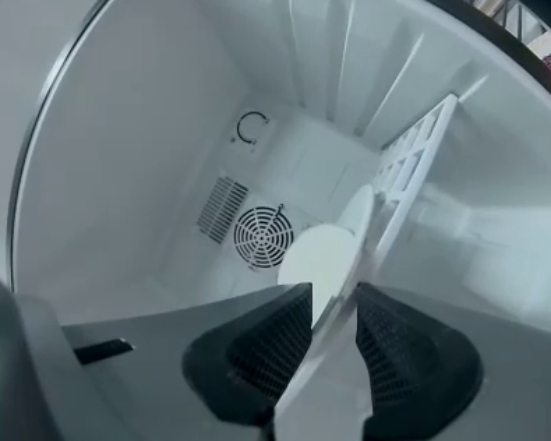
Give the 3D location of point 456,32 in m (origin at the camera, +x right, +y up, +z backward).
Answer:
(0.077, 0.084, -0.048)

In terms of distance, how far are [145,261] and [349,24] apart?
36.3cm

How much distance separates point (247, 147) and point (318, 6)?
0.699ft

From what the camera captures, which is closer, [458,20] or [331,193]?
[458,20]

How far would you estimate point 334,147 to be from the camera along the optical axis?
258 millimetres

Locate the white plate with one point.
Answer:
(321, 261)

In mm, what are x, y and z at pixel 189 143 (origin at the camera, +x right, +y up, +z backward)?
(-112, 93, -257)

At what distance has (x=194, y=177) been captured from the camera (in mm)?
302

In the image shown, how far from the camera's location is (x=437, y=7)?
1.84 inches

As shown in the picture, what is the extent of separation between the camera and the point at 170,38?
145mm

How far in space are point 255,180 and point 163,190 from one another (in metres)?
0.120

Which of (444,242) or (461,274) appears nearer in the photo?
(461,274)

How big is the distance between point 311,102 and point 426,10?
16.9cm

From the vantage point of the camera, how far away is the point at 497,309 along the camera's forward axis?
0.441ft

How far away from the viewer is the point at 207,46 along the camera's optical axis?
17.5 cm

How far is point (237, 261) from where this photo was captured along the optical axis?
305 millimetres

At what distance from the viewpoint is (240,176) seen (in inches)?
11.49
